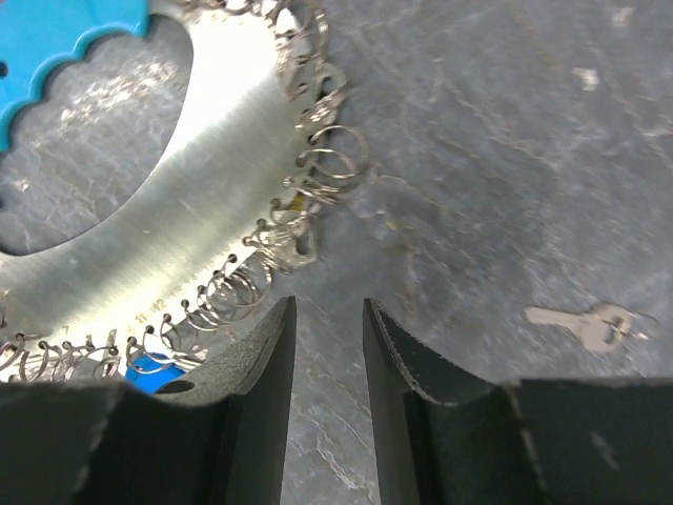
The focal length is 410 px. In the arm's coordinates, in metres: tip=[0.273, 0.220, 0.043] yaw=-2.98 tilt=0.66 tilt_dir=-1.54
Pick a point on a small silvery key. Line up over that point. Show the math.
Small silvery key: pixel (589, 324)
Going straight down, the gripper lands at: (323, 285)
Offset right in the picture ≈ 0.128 m
Offset up in the picture ≈ -0.025 m
Picture right, in the arm's axes = (cos(yaw), sin(yaw)) = (cos(-2.98), sin(-2.98)) = (-0.987, -0.161)
Picture up, in the arm's axes = (-sin(yaw), cos(yaw)) = (0.161, -0.987)
Move = offset right * picture right + offset up * picture up = 0.128 * (-0.987, -0.161) + (-0.025) * (0.161, -0.987) = (-0.130, 0.004) m
New position = tip + move = (0.273, 0.220) + (-0.130, 0.004) = (0.143, 0.224) m
Distance to move = sqrt((-0.130)^2 + 0.004^2) = 0.130 m
Lined up already (within 0.02 m)? 0.130 >= 0.02, so no
